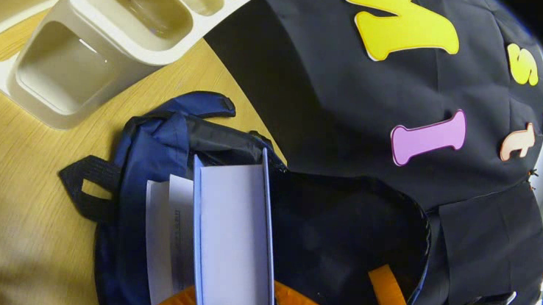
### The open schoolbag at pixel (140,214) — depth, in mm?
190 mm

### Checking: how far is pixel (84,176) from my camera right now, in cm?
15.4 cm

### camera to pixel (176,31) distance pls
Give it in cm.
15.5 cm

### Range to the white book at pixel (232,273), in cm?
9.8 cm

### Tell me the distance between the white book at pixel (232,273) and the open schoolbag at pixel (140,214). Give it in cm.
14.2 cm

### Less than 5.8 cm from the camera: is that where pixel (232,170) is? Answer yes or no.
no

